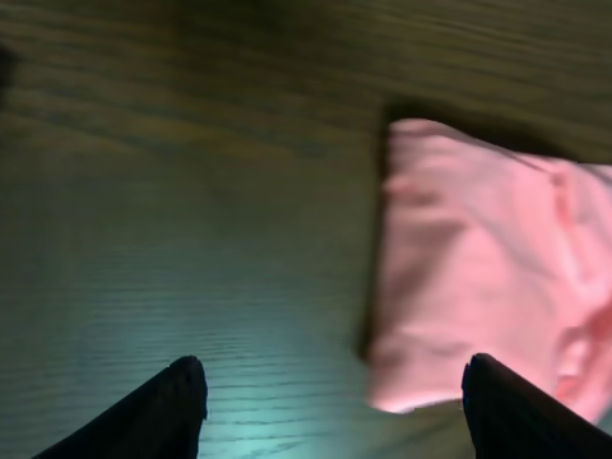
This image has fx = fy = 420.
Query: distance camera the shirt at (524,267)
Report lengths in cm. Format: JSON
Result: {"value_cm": 28.7}
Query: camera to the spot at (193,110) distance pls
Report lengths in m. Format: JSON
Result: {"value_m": 0.239}
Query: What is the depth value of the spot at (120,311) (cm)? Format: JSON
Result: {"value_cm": 23.8}
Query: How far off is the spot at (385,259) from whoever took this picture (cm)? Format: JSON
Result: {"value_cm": 27.0}
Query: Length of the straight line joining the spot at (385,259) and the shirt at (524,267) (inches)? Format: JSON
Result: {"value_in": 4.2}
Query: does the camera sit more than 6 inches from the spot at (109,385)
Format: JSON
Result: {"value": true}
